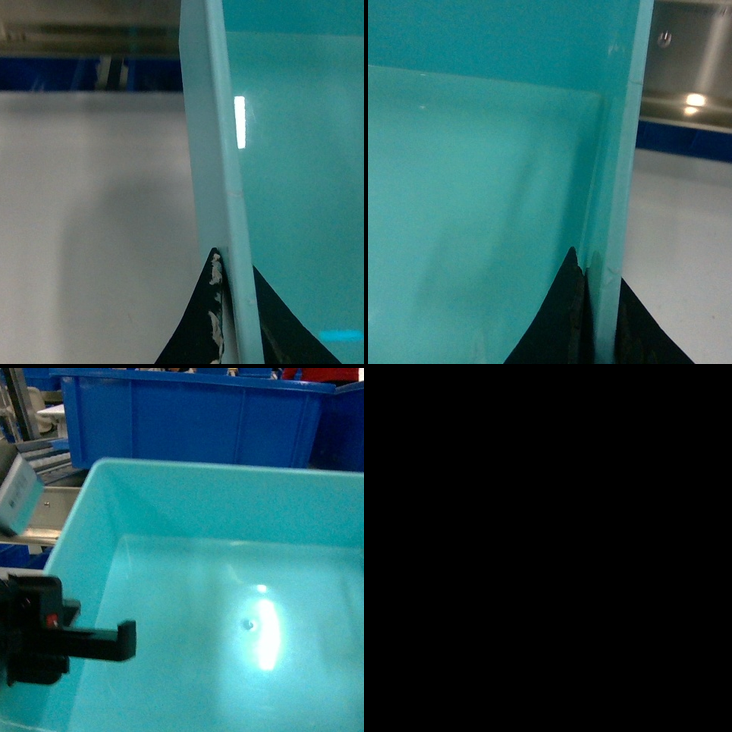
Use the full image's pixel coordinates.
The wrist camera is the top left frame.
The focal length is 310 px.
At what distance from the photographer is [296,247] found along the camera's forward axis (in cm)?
16.3

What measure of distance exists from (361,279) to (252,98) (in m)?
0.121

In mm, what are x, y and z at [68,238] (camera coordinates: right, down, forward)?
(-108, 54, 298)

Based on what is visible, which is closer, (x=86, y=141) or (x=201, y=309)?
(x=201, y=309)

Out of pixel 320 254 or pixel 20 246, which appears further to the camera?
pixel 20 246

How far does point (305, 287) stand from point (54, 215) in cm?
24.6

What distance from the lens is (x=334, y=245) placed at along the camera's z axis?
167 mm

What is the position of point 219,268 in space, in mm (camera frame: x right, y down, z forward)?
(10, 23, 79)

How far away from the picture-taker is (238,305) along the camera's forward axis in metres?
0.068

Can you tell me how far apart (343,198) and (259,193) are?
5.1 cm

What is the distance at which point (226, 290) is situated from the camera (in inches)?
3.01

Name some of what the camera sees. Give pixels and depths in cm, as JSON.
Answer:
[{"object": "pale grey floor", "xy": [62, 228], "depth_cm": 30.3}]

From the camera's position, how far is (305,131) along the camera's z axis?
18.0 centimetres

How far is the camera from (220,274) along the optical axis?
0.078m

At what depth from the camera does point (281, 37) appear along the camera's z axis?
0.189m

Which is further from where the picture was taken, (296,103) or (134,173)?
(134,173)

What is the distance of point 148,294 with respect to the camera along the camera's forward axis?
0.883 ft

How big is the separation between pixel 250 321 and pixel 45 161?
32.5 centimetres
